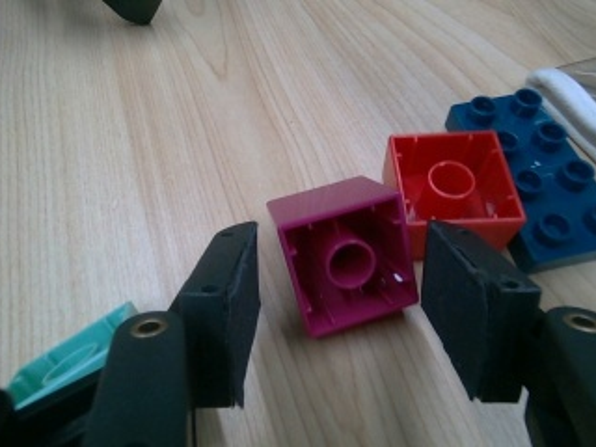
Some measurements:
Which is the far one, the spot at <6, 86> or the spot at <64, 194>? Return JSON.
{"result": "spot at <6, 86>"}
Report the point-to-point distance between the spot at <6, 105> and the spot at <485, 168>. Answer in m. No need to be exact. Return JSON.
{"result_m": 0.19}
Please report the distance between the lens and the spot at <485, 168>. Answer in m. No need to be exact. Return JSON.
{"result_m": 0.12}
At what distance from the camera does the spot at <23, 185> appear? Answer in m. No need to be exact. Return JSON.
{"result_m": 0.15}
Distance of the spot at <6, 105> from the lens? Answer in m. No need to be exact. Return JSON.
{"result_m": 0.17}
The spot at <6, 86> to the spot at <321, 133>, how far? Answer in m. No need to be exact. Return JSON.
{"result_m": 0.14}
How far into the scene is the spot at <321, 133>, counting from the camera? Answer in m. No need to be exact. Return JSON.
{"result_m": 0.15}
